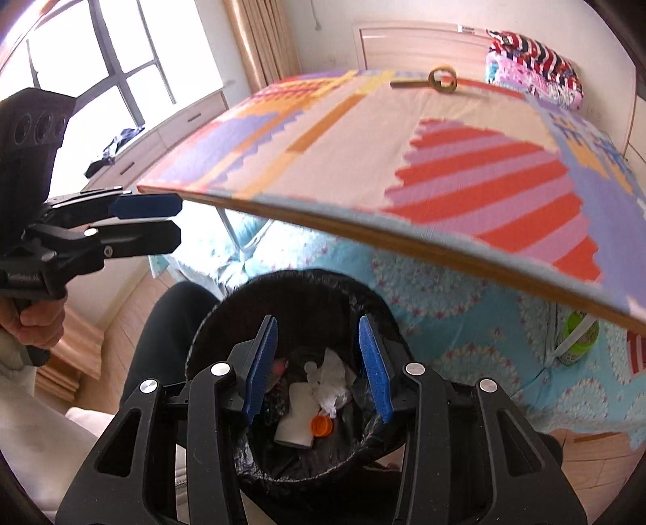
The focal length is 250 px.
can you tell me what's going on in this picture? black gripper jaws with blue tips are held over a bin with some trash in it, next to a table with a colorful patterned top and a bed in a bright bedroom.
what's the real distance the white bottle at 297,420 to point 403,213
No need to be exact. 12 inches
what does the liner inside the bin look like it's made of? it looks like thin black plastic.
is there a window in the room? yes, there's a bright window at the upper left.
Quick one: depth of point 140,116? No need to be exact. 54 inches
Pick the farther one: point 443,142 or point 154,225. point 443,142
